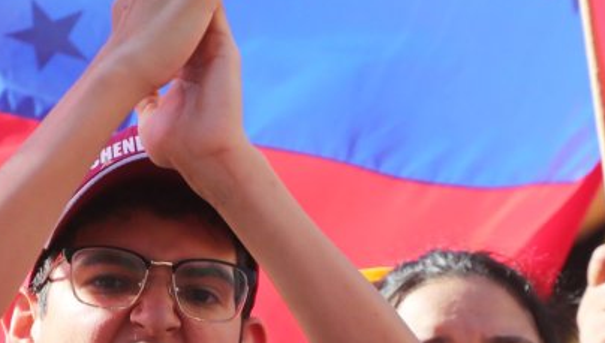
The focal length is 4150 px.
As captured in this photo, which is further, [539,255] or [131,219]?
[539,255]

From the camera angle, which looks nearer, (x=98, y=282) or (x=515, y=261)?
(x=98, y=282)

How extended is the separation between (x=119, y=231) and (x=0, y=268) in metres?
0.84

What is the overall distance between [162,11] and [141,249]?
42 centimetres

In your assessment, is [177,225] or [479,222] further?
[479,222]

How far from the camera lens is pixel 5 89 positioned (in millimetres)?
9194

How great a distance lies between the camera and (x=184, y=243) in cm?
660

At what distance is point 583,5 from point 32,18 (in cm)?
300

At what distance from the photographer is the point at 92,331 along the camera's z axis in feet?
21.1

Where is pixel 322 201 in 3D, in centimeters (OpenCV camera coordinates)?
(5, 7, 987)

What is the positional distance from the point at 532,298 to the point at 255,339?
125 centimetres

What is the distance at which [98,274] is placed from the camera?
257 inches

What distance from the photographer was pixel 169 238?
659 cm

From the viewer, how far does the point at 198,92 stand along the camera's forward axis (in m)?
6.46

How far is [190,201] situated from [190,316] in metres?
0.27

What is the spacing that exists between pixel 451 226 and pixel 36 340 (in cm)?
326

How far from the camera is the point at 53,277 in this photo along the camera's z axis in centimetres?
664

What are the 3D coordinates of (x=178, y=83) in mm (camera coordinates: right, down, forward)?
(-196, -140, 6575)

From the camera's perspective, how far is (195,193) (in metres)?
6.70

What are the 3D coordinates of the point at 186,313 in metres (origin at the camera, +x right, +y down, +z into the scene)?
(-0.18, 0.22, 6.49)

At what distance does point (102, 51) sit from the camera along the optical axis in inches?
250
